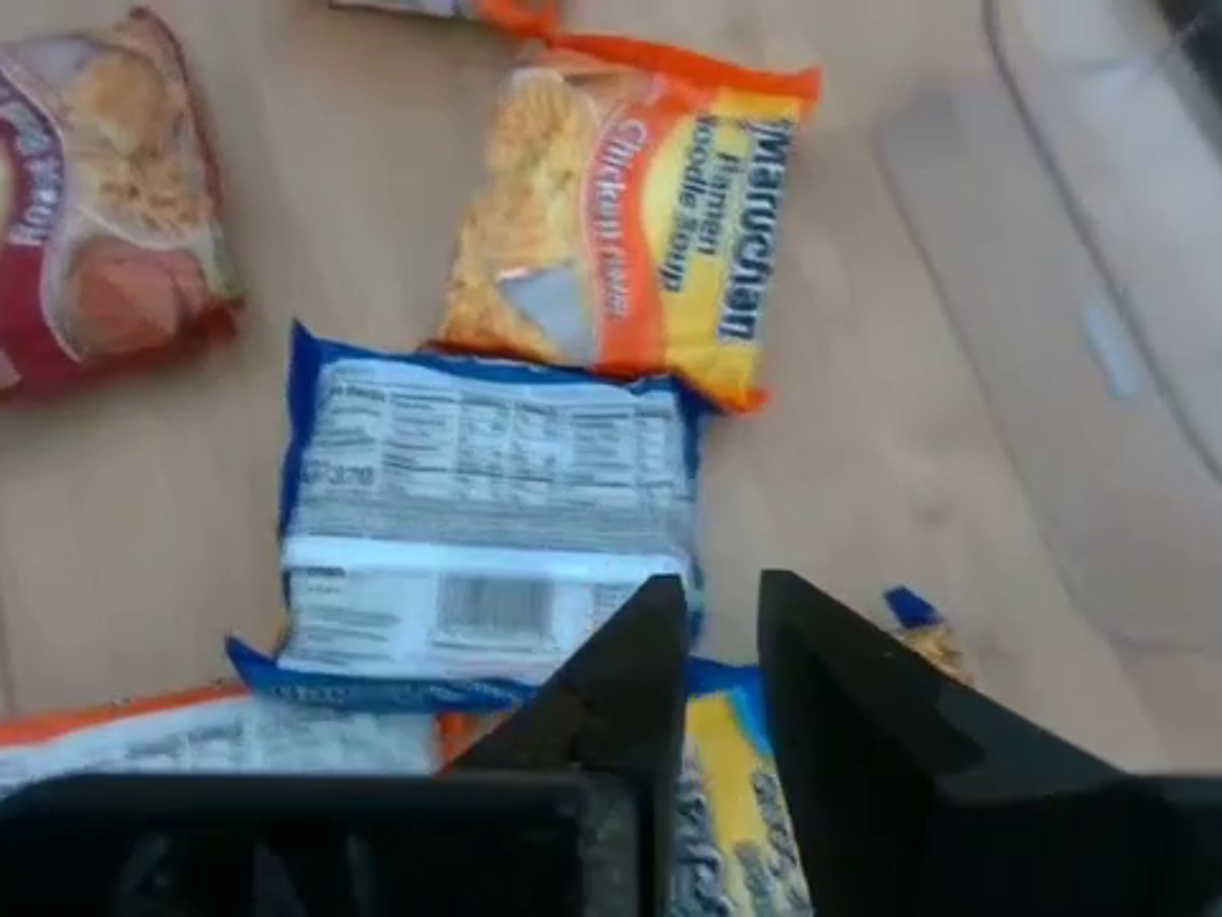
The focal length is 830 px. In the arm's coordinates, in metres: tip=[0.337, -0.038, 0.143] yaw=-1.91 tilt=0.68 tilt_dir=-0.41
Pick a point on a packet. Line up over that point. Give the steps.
Packet: at (26, 263)
Spot straight below the gripper: (646, 677)
Gap right in the picture ≈ -0.180 m
Gap up in the picture ≈ 0.109 m
Picture right, in the arm's axes = (cos(yaw), sin(yaw)) = (cos(-1.91), sin(-1.91)) = (-0.333, -0.943)
Picture up, in the arm's axes = (-sin(yaw), cos(yaw)) = (0.943, -0.333)
Move = gap right × picture right + gap up × picture up = -0.180 × (-0.333, -0.943) + 0.109 × (0.943, -0.333) = (0.163, 0.133) m
Goal = tip + move = (0.337, -0.038) + (0.163, 0.133) = (0.500, 0.095) m
Distance to move = √(0.163² + 0.133²) = 0.210 m
Lined up before the move (within 0.02 m)? 0.210 ≥ 0.02, so no
